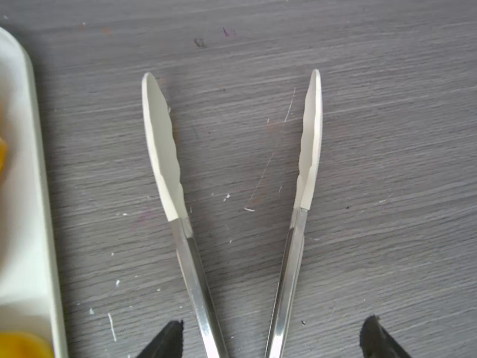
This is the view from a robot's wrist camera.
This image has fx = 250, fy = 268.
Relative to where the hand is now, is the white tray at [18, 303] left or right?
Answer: left
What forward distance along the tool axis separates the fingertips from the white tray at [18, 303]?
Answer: 46 millimeters in the pointing direction.
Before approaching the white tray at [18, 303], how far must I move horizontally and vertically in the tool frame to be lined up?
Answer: It's 153 millimeters left and 37 millimeters down.
